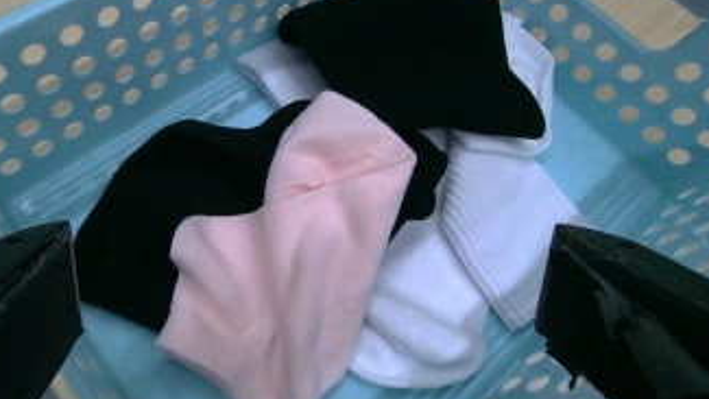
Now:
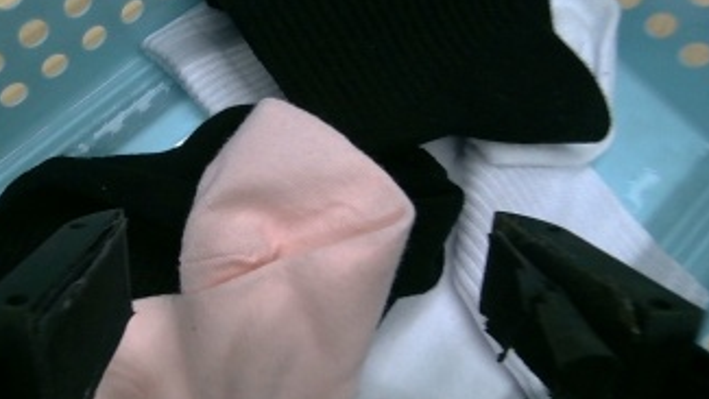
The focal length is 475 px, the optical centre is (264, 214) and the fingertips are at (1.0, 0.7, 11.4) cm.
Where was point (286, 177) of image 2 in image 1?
[338, 134]
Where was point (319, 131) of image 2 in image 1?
[358, 111]
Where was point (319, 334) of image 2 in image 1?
[354, 230]
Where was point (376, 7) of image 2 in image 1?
[395, 43]
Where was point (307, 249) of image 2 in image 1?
[349, 177]
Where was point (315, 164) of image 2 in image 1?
[356, 128]
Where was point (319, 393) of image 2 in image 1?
[352, 269]
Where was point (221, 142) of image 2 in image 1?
[292, 119]
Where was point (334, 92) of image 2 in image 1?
[367, 92]
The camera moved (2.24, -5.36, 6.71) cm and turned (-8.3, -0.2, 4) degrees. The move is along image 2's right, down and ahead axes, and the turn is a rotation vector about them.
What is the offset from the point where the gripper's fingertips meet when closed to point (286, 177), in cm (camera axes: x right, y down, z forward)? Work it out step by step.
Match in image 1: (338, 134)
Lens distortion: small
Without the rotation = (338, 134) rotated by (8.3, 0.2, -4) degrees = (334, 56)
Shift in y = 56 - 177 = -121 px
Pixels from centre = 56 - 214 = -158 px
Depth = (focal length * move down - pixels from centre * move ahead) / shift = (475 * (-5.36) - (-158) * 6.71) / (-121) = (-2546 - (-1060.18)) / (-121) = -1485.82 / (-121) = 12.3 cm
Right of the camera = (x - centre x) * depth / focal length = (286 - 264) * 12.3 / 475 = 0.6 cm
Down from the camera = (y - centre y) * depth / focal length = (177 - 214) * 12.3 / 475 = -1.0 cm
From the fingertips = (right, down, depth) - fingertips = (0.6, -1.0, 12.3) - (1.0, 0.7, 11.4) = (-0.4, -1.7, 0.9) cm
If I closed now, would that point be between the fingertips? maybe
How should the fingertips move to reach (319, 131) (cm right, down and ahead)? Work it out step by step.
Match in image 1: (358, 111)
Lens distortion: small
Without the rotation = (358, 111) rotated by (8.3, 0.2, -4) degrees = (354, 29)
Shift in y = 29 - 131 = -102 px
Pixels from centre = 29 - 214 = -185 px
Depth = (focal length * move down - pixels from centre * move ahead) / shift = (475 * (-5.36) - (-185) * 6.71) / (-102) = (-2546 - (-1241.35)) / (-102) = -1304.65 / (-102) = 12.8 cm
Right of the camera = (x - centre x) * depth / focal length = (319 - 264) * 12.8 / 475 = 1.5 cm
Down from the camera = (y - centre y) * depth / focal length = (131 - 214) * 12.8 / 475 = -2.2 cm
From the fingertips = (right, down, depth) - fingertips = (1.5, -2.2, 12.8) - (1.0, 0.7, 11.4) = (0.5, -2.9, 1.4) cm
If I closed now, would that point be between the fingertips? no
